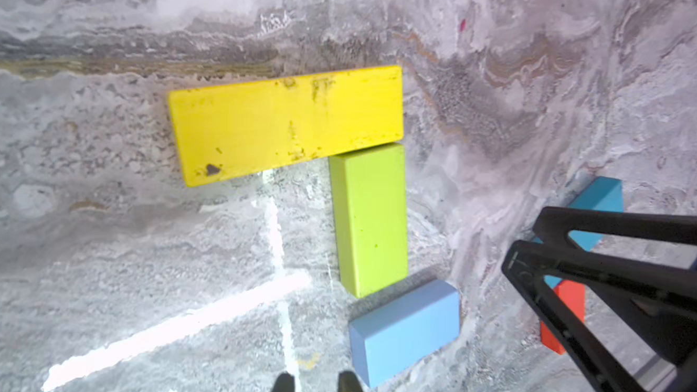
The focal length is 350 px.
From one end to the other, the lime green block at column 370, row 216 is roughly 0.061 meters.
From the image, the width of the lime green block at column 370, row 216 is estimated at 0.033 meters.
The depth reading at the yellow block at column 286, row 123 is 0.125 meters.
